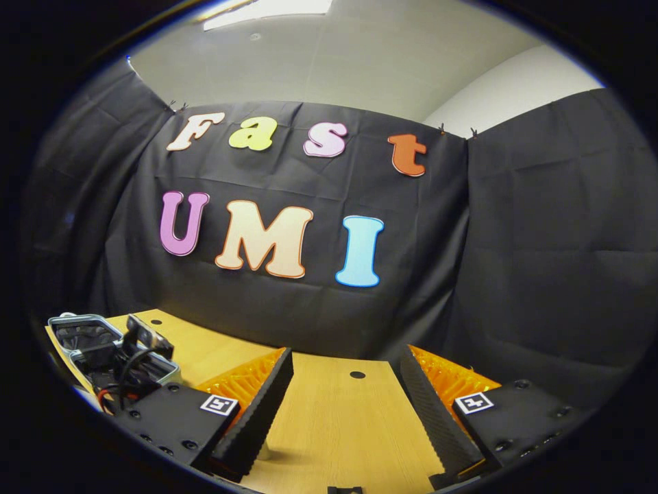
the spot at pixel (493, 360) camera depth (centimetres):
52
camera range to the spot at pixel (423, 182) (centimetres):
95
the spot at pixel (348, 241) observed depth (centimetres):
88
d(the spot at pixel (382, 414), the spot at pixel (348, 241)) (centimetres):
72
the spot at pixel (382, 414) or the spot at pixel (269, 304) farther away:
spot at pixel (269, 304)
